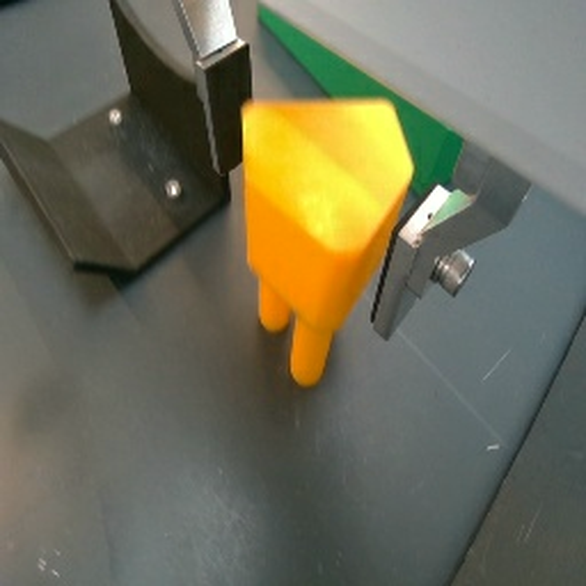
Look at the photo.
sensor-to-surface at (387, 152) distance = 0.135 metres
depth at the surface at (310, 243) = 0.119 metres
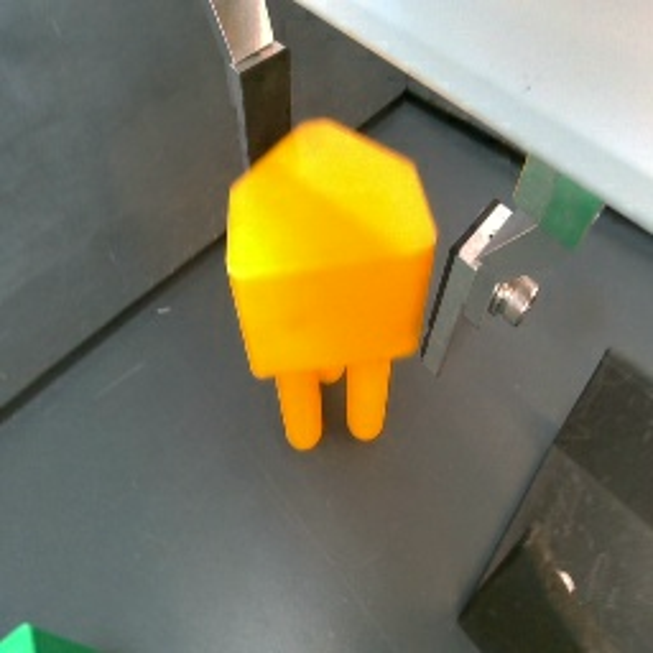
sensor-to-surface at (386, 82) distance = 0.329 metres
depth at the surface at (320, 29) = 0.286 metres
